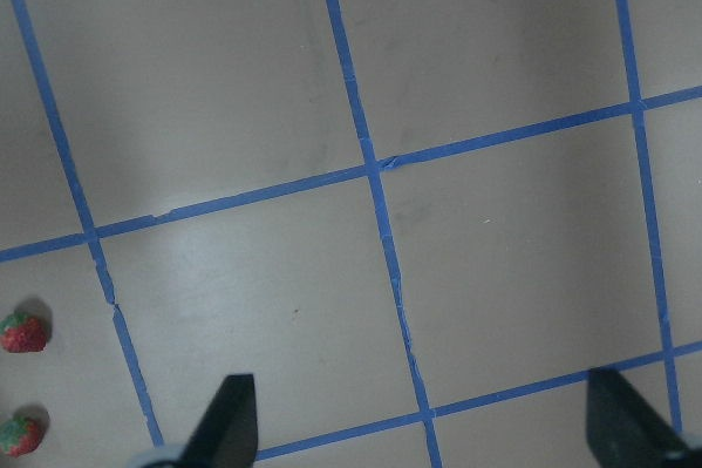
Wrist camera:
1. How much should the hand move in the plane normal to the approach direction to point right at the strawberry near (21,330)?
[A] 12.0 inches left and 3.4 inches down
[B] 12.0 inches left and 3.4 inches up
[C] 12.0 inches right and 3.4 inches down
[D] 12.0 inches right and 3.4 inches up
[A]
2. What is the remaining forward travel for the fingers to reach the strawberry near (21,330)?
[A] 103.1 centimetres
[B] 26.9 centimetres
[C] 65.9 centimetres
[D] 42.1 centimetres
[B]
